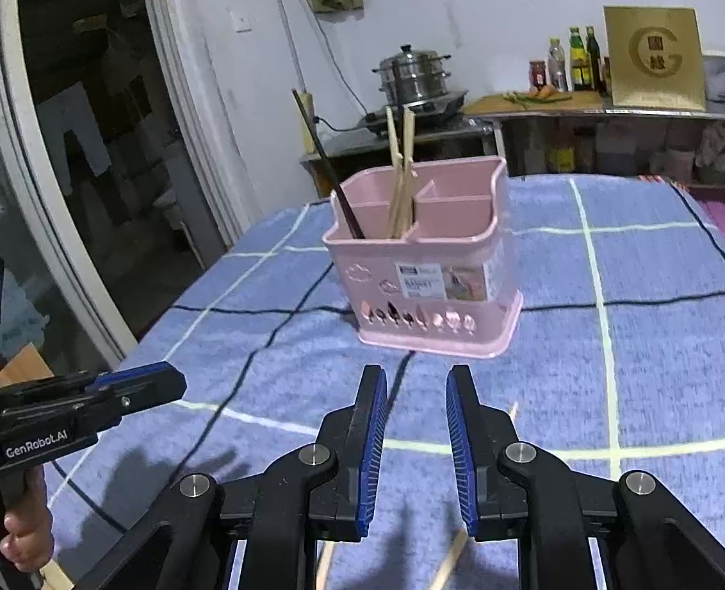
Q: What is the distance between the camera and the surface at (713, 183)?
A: 973 millimeters
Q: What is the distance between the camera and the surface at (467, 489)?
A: 73 millimeters
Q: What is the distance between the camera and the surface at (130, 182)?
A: 2940 millimeters
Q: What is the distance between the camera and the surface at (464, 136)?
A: 1115 millimeters
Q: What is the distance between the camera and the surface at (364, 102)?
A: 1696 millimeters
